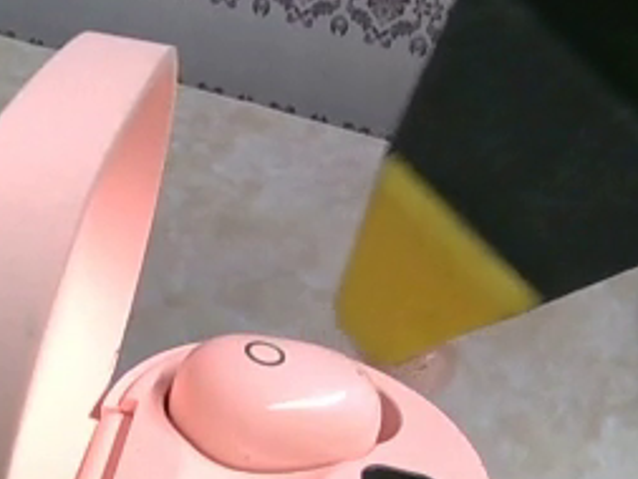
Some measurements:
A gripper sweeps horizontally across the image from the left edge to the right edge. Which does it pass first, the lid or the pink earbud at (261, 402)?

the lid

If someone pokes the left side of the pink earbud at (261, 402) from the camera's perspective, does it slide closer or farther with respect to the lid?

farther

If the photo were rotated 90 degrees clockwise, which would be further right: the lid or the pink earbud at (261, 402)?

the lid

